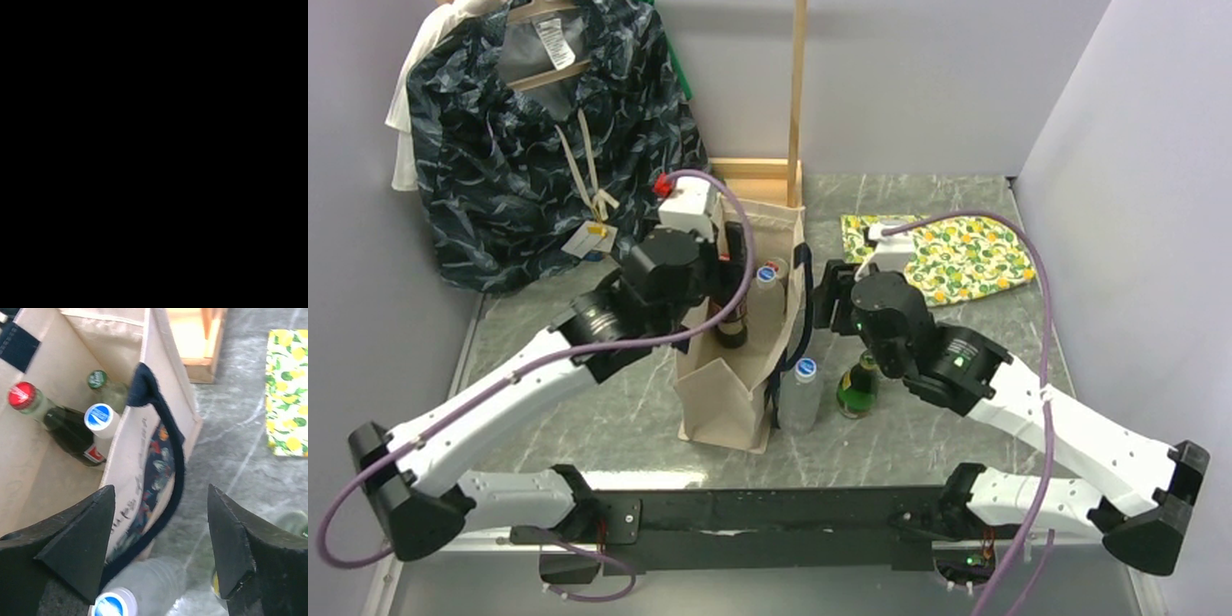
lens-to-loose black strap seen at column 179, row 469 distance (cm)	28.5
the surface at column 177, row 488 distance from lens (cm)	29.6
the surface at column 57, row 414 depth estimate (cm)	27.1
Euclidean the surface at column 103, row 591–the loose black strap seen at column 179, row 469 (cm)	14.2
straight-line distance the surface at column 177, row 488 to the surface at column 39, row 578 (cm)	23.5
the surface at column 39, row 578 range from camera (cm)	6.8
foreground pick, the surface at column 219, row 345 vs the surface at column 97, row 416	surface at column 97, row 416
